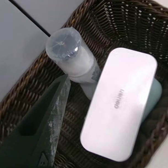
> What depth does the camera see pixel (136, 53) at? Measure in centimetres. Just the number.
21.9
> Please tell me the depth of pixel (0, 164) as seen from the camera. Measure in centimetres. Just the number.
6.9
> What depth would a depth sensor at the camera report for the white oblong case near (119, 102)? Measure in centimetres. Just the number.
20.5
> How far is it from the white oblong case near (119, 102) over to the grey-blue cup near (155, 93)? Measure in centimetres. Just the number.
6.1
